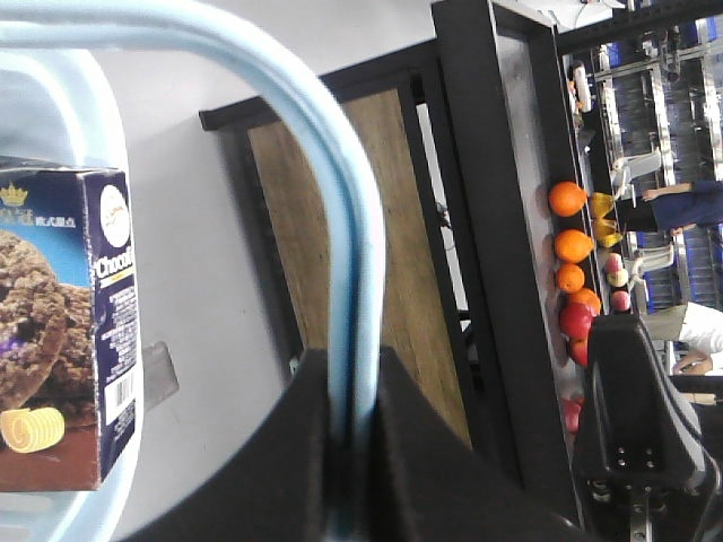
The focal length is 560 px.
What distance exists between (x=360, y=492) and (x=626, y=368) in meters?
0.207

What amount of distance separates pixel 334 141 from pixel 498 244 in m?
1.017

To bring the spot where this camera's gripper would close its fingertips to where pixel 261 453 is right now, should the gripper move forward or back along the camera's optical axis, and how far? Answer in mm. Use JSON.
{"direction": "back", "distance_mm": 44}

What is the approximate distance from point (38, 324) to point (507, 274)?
956 millimetres

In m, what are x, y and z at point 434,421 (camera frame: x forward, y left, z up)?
(0.086, -0.013, -0.027)

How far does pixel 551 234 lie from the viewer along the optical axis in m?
1.515

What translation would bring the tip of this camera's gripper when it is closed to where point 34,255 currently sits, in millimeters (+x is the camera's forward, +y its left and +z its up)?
(87, 116, 26)

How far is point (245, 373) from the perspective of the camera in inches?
55.51

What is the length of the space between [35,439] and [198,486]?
3.749 ft

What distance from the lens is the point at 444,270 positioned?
47.29 inches

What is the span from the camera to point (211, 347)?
4.349ft

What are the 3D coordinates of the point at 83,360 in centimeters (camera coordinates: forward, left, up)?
(21.5, 10.2, -4.4)

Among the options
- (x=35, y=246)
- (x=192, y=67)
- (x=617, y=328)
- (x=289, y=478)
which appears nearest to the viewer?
(x=289, y=478)

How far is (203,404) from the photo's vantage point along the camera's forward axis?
50.60 inches

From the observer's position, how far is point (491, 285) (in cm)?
110.1

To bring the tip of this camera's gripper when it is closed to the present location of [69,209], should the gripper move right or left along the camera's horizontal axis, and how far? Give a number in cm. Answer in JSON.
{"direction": "left", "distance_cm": 10.2}

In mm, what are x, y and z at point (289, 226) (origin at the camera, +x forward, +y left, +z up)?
(1386, 146, 49)

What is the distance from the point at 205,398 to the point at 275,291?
362mm

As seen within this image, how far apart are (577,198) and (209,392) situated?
1.051 meters

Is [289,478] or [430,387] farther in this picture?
[430,387]

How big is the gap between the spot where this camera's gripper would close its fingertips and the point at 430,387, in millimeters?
1245

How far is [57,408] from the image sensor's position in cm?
21.7

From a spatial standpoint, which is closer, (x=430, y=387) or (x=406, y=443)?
(x=406, y=443)

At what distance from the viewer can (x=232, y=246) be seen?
1422mm

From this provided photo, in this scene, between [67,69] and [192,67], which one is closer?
[67,69]

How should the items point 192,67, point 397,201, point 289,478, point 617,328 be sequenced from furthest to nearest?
point 192,67, point 397,201, point 617,328, point 289,478

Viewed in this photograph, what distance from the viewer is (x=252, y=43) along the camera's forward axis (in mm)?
86
